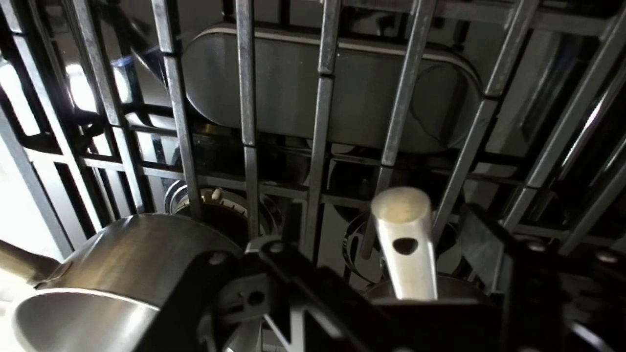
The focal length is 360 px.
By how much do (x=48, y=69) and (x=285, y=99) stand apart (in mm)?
169

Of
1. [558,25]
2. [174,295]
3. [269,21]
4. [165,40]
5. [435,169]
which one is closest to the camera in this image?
[174,295]

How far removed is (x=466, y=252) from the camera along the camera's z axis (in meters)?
0.152

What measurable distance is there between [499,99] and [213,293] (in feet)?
0.644

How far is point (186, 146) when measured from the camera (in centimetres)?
27.1

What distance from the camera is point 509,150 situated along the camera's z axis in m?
0.275

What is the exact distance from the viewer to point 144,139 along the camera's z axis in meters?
0.302

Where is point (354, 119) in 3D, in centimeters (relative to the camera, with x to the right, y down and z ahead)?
(3.0, -4.6, 27.4)

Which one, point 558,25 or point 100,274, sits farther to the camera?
point 100,274

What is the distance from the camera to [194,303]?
0.093 meters

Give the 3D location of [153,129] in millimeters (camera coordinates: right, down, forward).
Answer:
(-135, -41, 299)

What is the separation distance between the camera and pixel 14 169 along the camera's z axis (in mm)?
316

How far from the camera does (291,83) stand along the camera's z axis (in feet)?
0.873

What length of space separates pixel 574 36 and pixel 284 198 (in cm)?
23.8

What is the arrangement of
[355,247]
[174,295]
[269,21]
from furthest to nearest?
[355,247] > [269,21] > [174,295]

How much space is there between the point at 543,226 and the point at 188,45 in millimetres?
304

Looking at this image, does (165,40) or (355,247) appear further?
(355,247)

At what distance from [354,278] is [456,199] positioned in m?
0.182

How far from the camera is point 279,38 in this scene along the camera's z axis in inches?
9.80

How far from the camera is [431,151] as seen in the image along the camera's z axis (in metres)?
0.281

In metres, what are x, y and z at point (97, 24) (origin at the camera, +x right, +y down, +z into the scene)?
(-0.139, -0.099, 0.229)

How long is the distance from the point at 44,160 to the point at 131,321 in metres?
0.175

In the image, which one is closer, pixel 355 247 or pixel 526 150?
pixel 526 150
